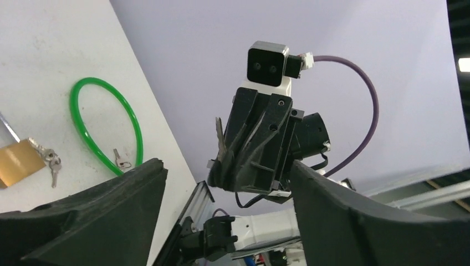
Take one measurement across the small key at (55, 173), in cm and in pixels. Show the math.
Real size ≈ 4.6 cm
Edges: (55, 156), (55, 186)
Apparent size = 186 - 156 = 30 px
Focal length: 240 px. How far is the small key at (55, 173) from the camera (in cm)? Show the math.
Depth = focal length · real size / apparent size = 240 · 4.6 / 30 = 36.8 cm
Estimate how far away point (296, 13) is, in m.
0.719
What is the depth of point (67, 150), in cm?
39.4
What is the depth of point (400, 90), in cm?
78.1
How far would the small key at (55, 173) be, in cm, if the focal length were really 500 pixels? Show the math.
Depth = focal length · real size / apparent size = 500 · 4.6 / 30 = 76.7 cm
